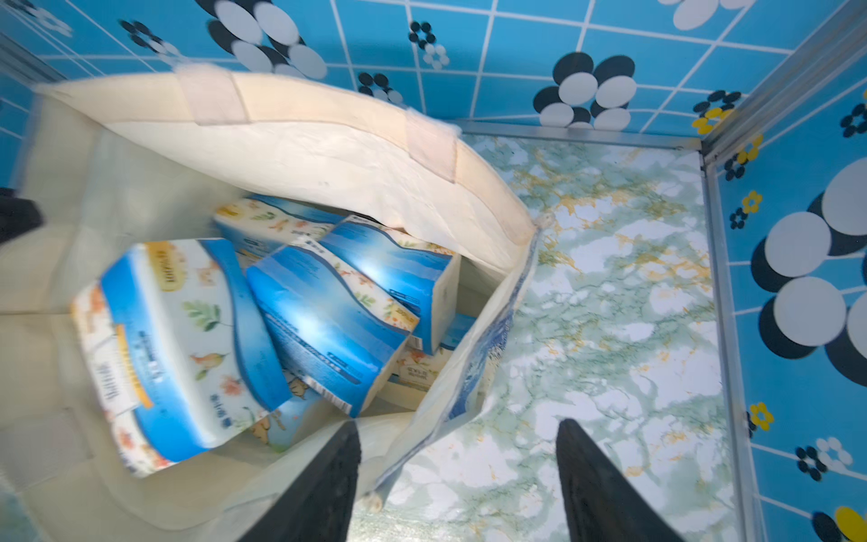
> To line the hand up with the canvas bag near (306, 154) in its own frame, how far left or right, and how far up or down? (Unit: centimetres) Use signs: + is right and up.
-10.5, 5.7
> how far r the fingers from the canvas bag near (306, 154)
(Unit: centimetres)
20.3
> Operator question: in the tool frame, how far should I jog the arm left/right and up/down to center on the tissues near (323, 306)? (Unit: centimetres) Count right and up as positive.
-10.1, -4.3
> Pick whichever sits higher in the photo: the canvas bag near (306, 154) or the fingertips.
the canvas bag near (306, 154)
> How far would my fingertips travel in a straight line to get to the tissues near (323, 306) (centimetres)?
17.3
